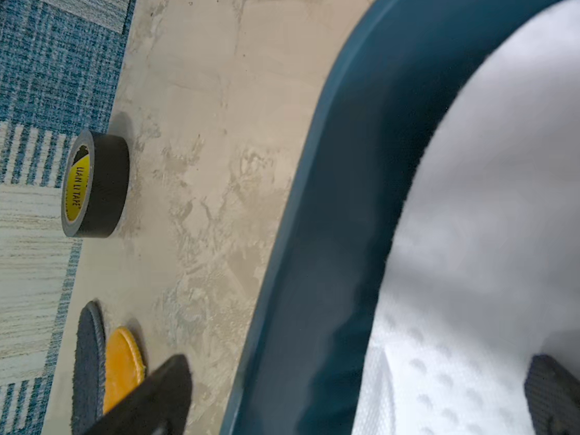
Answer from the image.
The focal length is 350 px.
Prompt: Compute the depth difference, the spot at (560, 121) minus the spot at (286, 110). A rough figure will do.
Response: around -13 cm

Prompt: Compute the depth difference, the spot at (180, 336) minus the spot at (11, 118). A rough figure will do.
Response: around -20 cm

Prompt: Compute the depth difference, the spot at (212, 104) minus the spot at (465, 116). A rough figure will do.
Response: around 18 cm

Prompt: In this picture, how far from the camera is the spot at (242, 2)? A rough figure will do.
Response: around 26 cm

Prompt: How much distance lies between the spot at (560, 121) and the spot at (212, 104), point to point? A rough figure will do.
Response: around 25 cm

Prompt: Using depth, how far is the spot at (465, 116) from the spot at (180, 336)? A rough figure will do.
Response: around 25 cm

